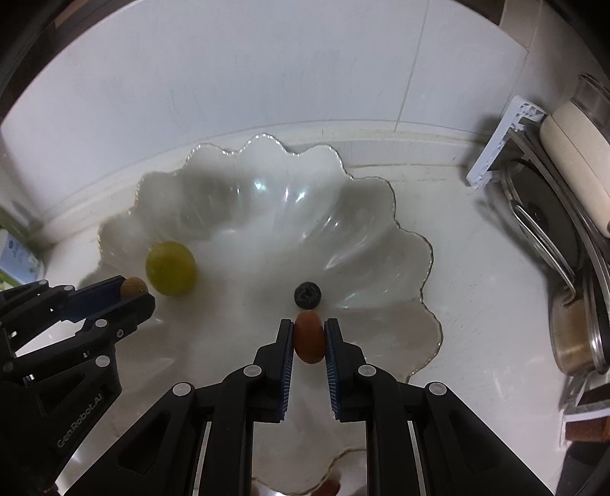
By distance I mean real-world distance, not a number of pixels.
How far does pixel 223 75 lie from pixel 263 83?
39 millimetres

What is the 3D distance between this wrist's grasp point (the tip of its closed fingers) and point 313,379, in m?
0.064

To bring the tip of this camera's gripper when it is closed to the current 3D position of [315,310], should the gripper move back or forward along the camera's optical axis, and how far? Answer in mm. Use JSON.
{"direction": "forward", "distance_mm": 60}

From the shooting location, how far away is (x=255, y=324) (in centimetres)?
18.8

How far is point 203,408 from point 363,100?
0.930 ft

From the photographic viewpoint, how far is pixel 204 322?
186mm

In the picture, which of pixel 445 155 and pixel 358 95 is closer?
pixel 358 95

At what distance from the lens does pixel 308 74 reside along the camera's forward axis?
17.2 centimetres

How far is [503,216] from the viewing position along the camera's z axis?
10.33 inches

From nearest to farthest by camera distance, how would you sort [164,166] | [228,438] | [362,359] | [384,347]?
[228,438] → [362,359] → [384,347] → [164,166]

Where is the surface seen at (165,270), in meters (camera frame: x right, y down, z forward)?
(-0.117, 0.007, 0.167)

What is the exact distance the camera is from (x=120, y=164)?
19.6cm

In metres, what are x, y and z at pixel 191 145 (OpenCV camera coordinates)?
(-0.130, -0.130, 0.214)

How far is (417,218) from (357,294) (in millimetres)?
133

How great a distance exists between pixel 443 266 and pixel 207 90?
0.982ft

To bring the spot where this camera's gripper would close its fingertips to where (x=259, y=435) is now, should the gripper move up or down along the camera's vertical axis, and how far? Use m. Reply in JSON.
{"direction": "down", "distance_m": 0.103}

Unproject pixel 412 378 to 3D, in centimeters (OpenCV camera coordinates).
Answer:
(9.2, 10.2, 17.4)

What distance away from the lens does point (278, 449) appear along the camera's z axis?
0.442ft

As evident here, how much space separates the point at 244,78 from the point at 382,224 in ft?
0.606

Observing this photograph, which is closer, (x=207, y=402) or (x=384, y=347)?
(x=207, y=402)

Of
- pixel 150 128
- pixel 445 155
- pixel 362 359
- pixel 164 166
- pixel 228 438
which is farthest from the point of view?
pixel 445 155

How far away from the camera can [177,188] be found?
196 mm

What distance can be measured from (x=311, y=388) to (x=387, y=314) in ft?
0.263

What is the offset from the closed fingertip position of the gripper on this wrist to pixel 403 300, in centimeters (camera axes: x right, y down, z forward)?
(6.6, -1.0, 2.4)

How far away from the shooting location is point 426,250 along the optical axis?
148 mm

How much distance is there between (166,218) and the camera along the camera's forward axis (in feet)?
0.655

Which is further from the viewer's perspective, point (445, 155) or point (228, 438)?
point (445, 155)
